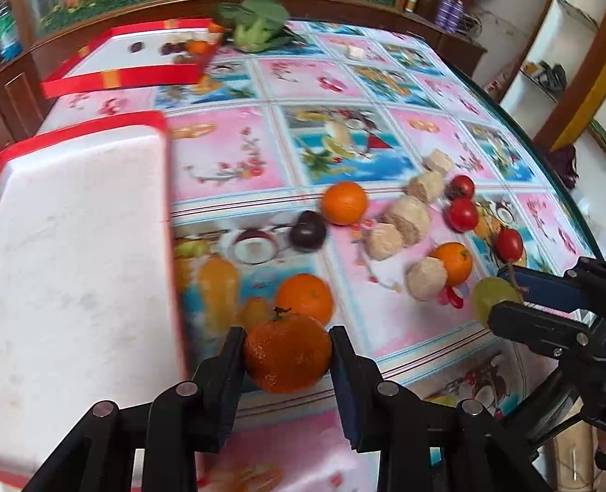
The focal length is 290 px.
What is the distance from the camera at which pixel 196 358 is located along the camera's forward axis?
15.4 centimetres

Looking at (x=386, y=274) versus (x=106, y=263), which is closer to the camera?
(x=106, y=263)

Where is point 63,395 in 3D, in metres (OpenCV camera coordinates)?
(-0.148, 0.091, 0.112)

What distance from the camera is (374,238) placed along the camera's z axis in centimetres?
20.1

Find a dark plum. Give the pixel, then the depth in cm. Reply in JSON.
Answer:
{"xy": [308, 232], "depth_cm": 18.9}

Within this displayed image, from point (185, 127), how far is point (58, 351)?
23.6cm

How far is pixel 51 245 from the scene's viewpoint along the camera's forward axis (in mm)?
160

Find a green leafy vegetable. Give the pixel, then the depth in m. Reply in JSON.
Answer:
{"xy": [257, 24], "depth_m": 0.344}

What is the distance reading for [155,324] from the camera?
15.6 cm

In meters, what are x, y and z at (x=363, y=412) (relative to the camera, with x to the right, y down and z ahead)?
(0.017, 0.045, 0.068)

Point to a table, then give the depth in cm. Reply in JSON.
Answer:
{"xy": [394, 94], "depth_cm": 37.1}

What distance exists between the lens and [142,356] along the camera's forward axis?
143 mm

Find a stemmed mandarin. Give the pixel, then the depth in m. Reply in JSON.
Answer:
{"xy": [288, 351], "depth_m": 0.096}

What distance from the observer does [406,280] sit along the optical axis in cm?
20.7

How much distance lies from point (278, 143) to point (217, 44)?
259mm

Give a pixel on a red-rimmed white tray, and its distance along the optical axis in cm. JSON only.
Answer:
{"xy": [68, 257], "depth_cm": 16.0}

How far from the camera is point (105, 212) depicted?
0.187 meters

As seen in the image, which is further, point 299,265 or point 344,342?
point 299,265

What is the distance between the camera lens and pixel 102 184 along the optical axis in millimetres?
200

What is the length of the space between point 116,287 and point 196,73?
0.283 m

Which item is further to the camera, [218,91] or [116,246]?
[218,91]

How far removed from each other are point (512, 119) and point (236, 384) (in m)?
0.664
